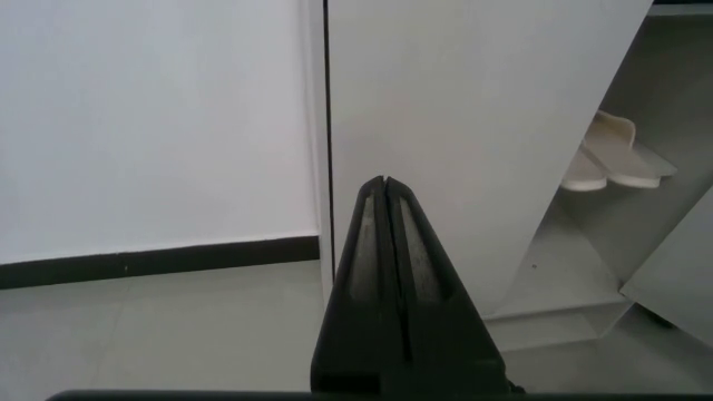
What distance is the pale floor at 201,323 from the camera at? Roughly is fine. Answer: Approx. 78 cm
Range to the surface at 602,225? Roughly is fine. Answer: Approx. 73 cm
Now find how far the surface at 636,329 is from the pale floor at 201,323. Roughly is fine. Answer: Approx. 95 cm
